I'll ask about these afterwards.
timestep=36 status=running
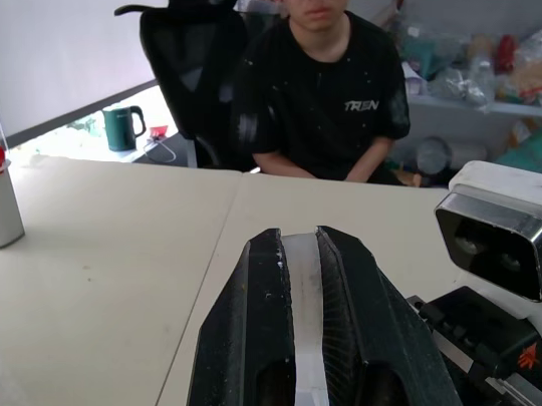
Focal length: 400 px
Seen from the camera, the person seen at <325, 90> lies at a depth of 35.1 in.
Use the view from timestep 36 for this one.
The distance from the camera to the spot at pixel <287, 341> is 2.4 in.
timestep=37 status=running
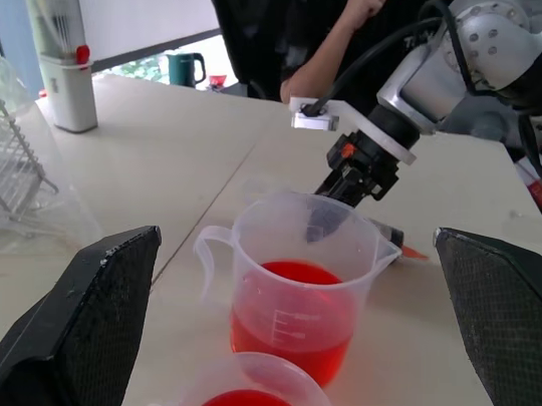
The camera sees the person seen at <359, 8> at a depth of 32.6 in.
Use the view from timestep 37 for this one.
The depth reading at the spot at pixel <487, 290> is 3.1 in.
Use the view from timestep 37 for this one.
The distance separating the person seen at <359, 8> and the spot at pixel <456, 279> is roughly 33.9 in.
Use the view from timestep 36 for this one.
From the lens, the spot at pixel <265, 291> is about 2.7 in away.
